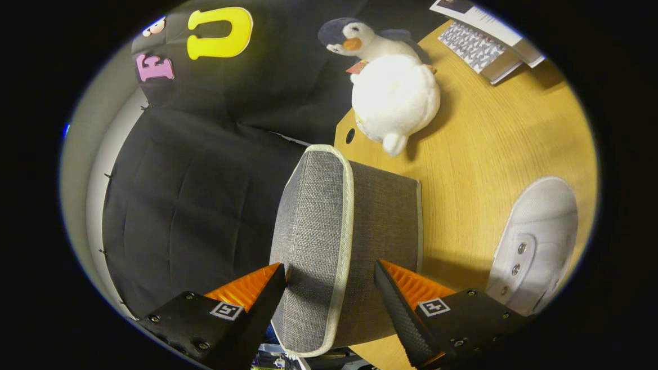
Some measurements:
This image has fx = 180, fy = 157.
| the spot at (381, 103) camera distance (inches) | 9.3 |
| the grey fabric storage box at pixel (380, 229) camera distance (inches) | 7.4 |
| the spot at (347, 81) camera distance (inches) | 21.6 |
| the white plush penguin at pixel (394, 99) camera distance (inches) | 8.5 |
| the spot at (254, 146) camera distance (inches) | 38.2 |
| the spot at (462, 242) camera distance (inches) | 6.6 |
